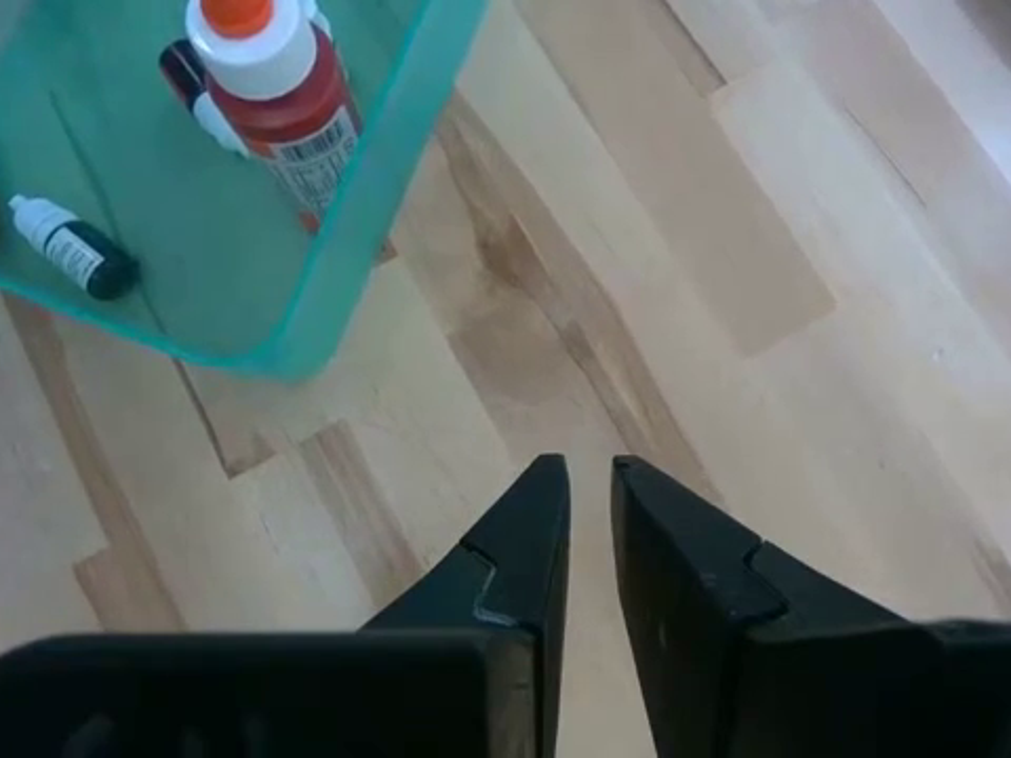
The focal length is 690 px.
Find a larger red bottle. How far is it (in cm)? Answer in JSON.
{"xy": [266, 51], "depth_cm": 15.8}
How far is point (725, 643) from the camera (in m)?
0.065
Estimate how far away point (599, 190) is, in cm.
25.9
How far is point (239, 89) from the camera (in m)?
0.166
